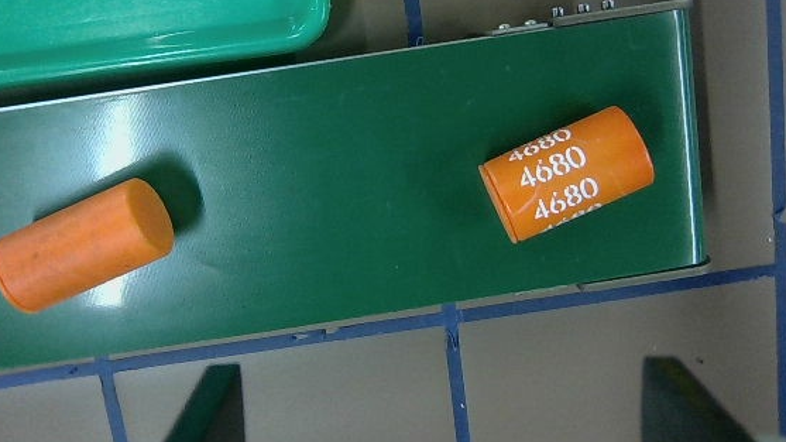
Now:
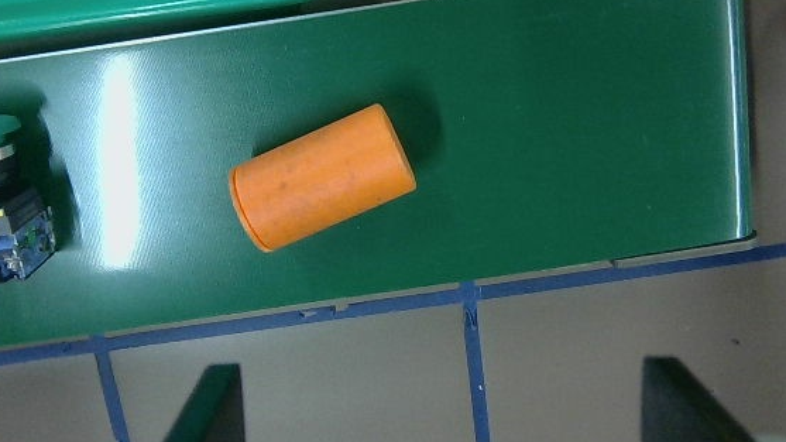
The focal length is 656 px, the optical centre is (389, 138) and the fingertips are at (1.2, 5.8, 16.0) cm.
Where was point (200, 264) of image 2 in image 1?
[201, 292]
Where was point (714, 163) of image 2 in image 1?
[669, 195]
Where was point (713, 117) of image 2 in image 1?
[667, 155]
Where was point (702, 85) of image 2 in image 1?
[656, 128]
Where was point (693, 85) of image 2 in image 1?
[649, 128]
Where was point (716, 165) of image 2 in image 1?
[671, 197]
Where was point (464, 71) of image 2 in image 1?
[442, 115]
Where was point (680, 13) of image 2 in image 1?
[636, 65]
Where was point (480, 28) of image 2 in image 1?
[456, 78]
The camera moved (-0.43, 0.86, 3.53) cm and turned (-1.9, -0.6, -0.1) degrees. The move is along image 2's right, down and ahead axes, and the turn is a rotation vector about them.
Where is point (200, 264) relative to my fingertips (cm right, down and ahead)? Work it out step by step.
In image 1: (201, 292)
Lens distortion: small
With the camera's turn undone = (201, 292) rotated by (1.9, 0.6, 0.1) degrees = (209, 268)
Disparity in x = 209 − 200 = 9 px, too small to triangulate
Estimated depth ≈ 34.7 cm
Right of the camera = (x − centre x) × depth / focal length = (200 − 389) × 34.7 / 656 = -10.0 cm
Down from the camera = (y − centre y) × depth / focal length = (264 − 138) × 34.7 / 656 = 6.7 cm
From the fingertips = (right, down, depth) − fingertips = (-10.0, 6.7, 34.7) − (1.2, 5.8, 16.0) = (-11.2, 0.9, 18.7) cm
Between the fingers? no
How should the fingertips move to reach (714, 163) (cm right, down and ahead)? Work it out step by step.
In image 1: (669, 195)
Lens distortion: small
With the camera's turn undone = (669, 195) rotated by (1.9, 0.6, 0.1) degrees = (676, 174)
Disparity in x = 676 − 714 = -38 px
Pixels from centre = 676 − 389 = 287 px
Depth = (focal length × move right − pixels from centre × move ahead) / disparity = (656 × (-0.43) − 287 × 3.53) / (-38) = (-282.08 − 1013.11) / (-38) = -1295.19 / (-38) = 34.1 cm
Right of the camera = (x − centre x) × depth / focal length = (714 − 389) × 34.1 / 656 = 16.9 cm
Down from the camera = (y − centre y) × depth / focal length = (163 − 138) × 34.1 / 656 = 1.3 cm
From the fingertips = (right, down, depth) − fingertips = (16.9, 1.3, 34.1) − (1.2, 5.8, 16.0) = (15.7, -4.5, 18.1) cm
Between the fingers? no
